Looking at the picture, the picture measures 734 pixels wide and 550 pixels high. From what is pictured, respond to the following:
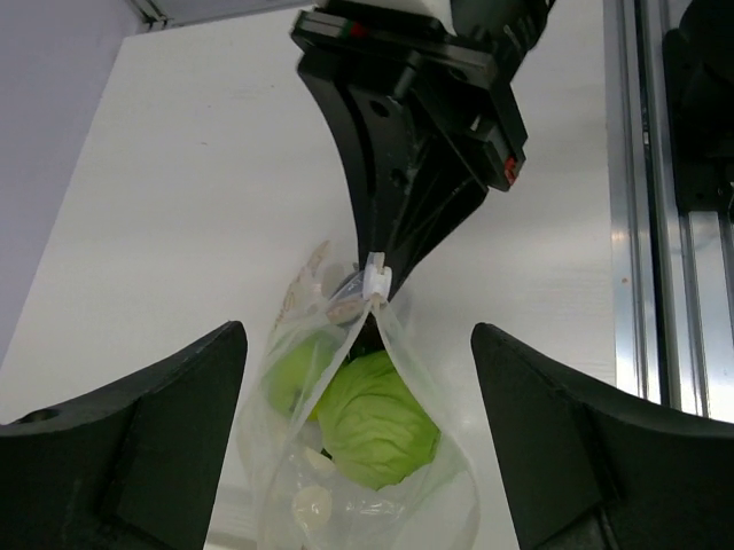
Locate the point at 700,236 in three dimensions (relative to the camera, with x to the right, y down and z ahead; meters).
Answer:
(0.286, -0.037, 0.381)

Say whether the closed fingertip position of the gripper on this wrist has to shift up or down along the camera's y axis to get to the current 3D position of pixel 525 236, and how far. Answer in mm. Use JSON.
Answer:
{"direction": "up", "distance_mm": 60}

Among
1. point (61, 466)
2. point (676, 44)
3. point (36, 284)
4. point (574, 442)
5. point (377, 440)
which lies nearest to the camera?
point (61, 466)

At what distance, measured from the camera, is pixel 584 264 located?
1.317 ft

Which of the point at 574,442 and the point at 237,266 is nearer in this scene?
the point at 574,442

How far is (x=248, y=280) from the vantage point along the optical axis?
0.50m

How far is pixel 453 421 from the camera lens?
1.279 ft

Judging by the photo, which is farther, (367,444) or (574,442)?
(367,444)

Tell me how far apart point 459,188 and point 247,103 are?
0.47 m

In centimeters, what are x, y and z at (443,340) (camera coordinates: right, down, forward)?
(6.9, 5.7, 41.4)

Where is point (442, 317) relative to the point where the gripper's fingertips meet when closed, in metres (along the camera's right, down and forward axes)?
(0.071, 0.017, 0.272)

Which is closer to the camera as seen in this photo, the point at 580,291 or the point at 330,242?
the point at 580,291

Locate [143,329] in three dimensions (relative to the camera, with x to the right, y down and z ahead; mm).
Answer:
(-260, 58, 515)

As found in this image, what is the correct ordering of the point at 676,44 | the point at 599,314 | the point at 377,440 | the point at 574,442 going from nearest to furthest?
the point at 574,442 → the point at 377,440 → the point at 599,314 → the point at 676,44

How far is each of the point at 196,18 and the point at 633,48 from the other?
0.63m

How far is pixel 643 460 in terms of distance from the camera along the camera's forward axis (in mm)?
62

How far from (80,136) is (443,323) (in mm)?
609

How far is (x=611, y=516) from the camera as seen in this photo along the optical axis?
7.1 centimetres

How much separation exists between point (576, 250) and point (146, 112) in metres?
0.60

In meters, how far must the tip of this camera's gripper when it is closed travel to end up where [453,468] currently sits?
0.27

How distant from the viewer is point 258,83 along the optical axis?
59.7 centimetres

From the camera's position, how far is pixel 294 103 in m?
0.57

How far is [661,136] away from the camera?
0.42 meters

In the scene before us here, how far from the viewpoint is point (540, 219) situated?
0.43m

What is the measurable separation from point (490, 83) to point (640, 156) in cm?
36.5

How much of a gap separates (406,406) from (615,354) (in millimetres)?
194

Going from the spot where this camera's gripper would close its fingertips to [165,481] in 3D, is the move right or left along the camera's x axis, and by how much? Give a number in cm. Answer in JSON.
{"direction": "left", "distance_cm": 4.0}
